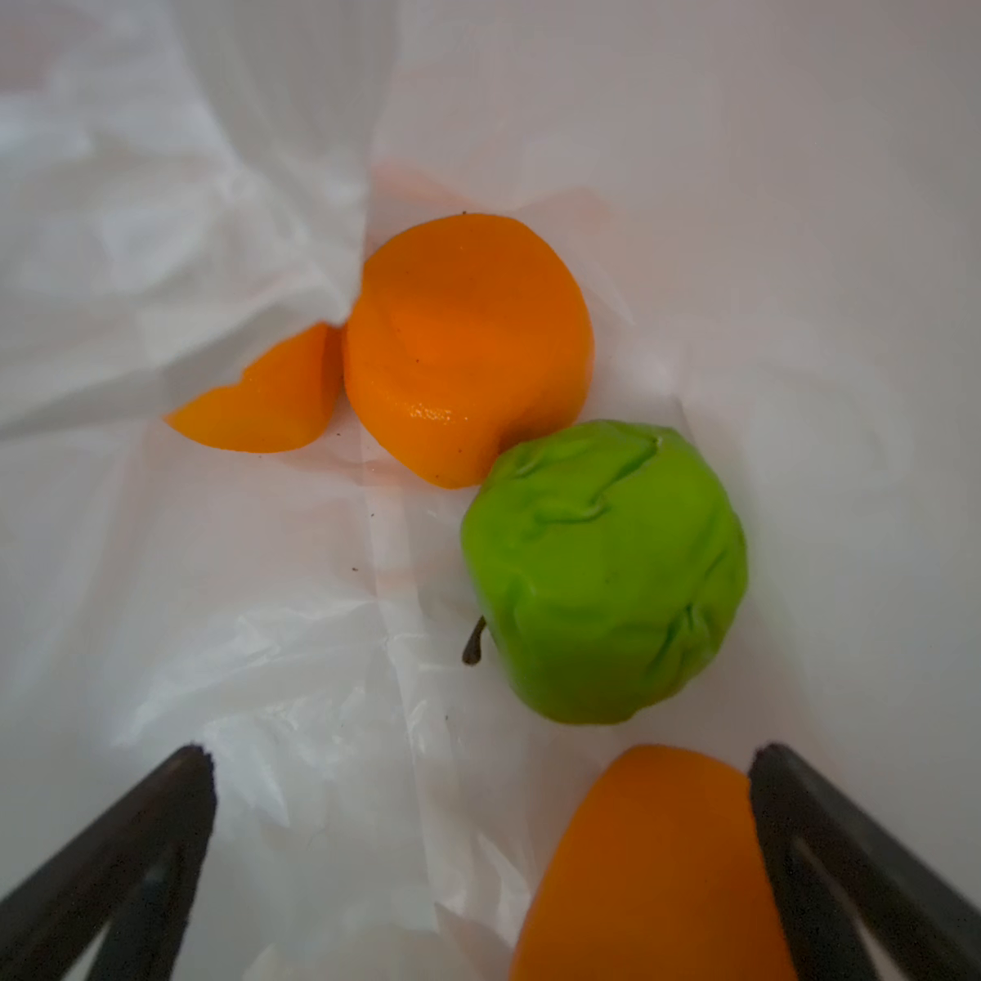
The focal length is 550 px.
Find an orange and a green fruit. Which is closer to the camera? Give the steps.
Orange: at (471, 332), depth ≈ 14.9 cm
Green fruit: at (602, 526), depth ≈ 11.5 cm
Compare the depths: 11.5 < 14.9
Closer: green fruit
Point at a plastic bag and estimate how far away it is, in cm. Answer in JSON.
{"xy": [912, 230], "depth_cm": 19.0}
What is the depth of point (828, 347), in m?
0.183
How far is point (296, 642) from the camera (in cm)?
17.7
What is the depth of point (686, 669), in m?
0.120
